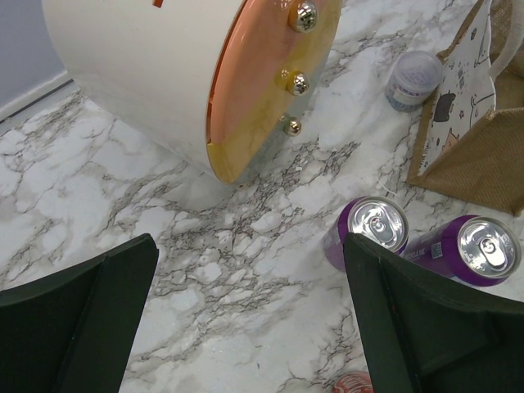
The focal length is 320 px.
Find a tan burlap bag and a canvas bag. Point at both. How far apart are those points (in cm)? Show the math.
Tan burlap bag: pixel (481, 171), depth ≈ 35.6 cm
Canvas bag: pixel (468, 153), depth ≈ 33.2 cm
Gap in the image plane ≈ 3.4 cm
Depth gap = 35.6 - 33.2 = 2.4 cm
Distance = √(gap in the image plane² + depth gap²) = √(3.4² + 2.4²) = 4.2 cm
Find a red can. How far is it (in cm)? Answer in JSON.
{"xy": [355, 381], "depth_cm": 31.3}
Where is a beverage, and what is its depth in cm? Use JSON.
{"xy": [473, 249], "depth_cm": 27.3}
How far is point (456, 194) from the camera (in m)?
0.398
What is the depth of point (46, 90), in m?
0.478
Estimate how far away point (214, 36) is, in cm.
19.6
